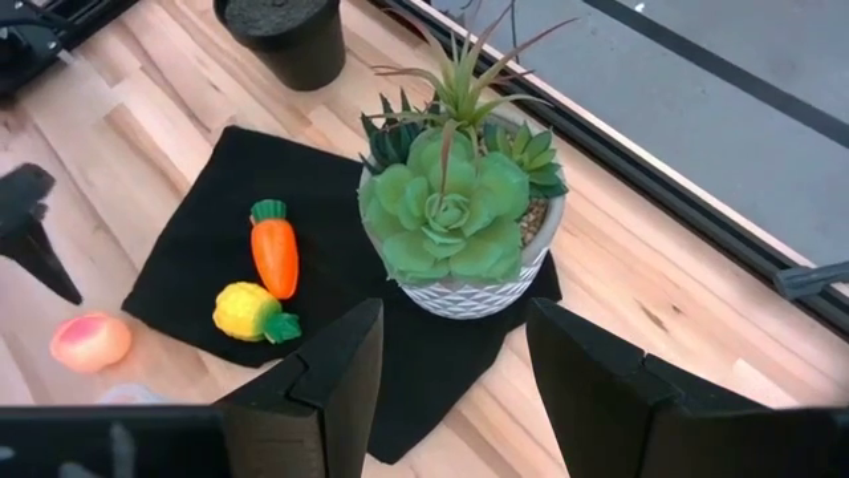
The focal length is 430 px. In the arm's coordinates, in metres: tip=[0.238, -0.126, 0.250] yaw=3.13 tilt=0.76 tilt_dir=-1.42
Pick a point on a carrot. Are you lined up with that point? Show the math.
Carrot: pixel (275, 252)
Where the gripper would land if lowered vertically: (482, 387)
Gap right in the image ~ -0.177 m
Gap up in the image ~ 0.111 m
Image right, in the arm's axes = (cos(yaw), sin(yaw)) = (cos(3.13), sin(3.13)) = (-1.000, 0.012)
Image up, in the arm's axes = (-sin(yaw), cos(yaw)) = (-0.012, -1.000)
Move = gap right * image right + gap up * image up = -0.177 * (-1.000, 0.012) + 0.111 * (-0.012, -1.000) = (0.176, -0.113) m
New position = tip + move = (0.238, -0.126) + (0.176, -0.113) = (0.414, -0.239) m
Distance to move = sqrt(0.176**2 + (-0.113)**2) = 0.209 m
Lined up (within 0.02 m)? 0.209 >= 0.02, so no
